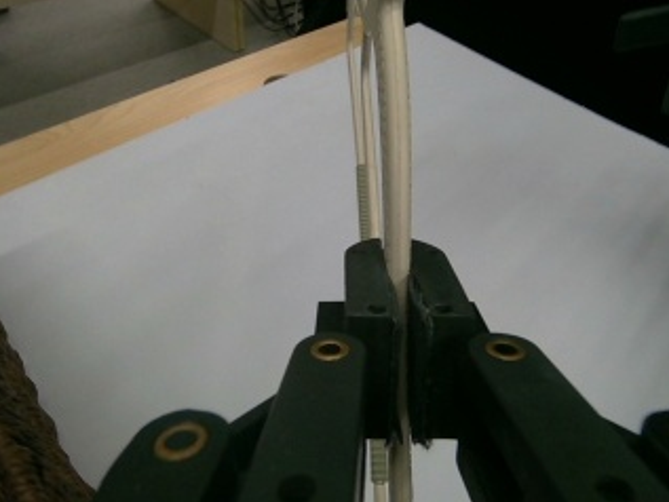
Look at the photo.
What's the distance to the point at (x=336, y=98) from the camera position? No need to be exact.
530 mm
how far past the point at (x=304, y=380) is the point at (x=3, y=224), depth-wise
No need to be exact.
308 mm
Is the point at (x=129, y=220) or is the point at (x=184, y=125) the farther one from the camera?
the point at (x=184, y=125)
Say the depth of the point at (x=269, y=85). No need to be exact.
533 mm
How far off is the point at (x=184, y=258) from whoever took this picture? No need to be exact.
369 mm
